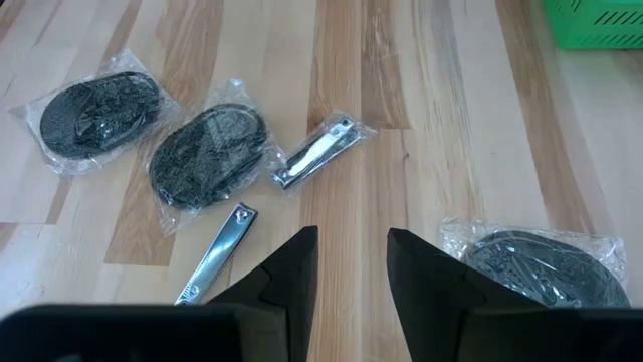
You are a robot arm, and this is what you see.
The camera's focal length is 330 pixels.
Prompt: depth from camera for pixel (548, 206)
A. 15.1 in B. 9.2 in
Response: B.

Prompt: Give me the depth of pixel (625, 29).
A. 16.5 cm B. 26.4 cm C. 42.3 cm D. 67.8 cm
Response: B.

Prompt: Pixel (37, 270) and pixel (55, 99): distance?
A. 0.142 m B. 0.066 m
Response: A.

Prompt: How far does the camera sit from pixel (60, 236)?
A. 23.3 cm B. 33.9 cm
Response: A.

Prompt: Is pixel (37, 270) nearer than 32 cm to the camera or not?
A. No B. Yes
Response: B.

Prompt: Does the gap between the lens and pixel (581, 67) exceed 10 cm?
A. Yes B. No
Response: A.

